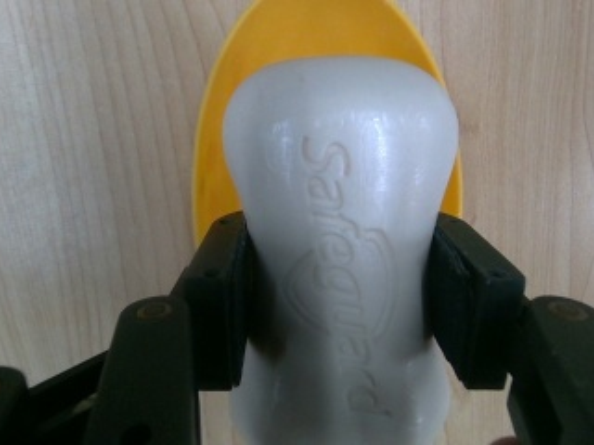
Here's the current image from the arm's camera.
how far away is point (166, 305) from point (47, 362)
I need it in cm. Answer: It comes to 13.7 cm.
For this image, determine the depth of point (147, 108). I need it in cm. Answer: About 15.3 cm from the camera.
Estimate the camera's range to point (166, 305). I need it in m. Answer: Maybe 0.071 m.
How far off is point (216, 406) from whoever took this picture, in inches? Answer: Point (216, 406) sits about 7.2 in away.
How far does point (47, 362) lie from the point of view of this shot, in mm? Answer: Roughly 171 mm from the viewpoint.
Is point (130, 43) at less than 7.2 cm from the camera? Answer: no
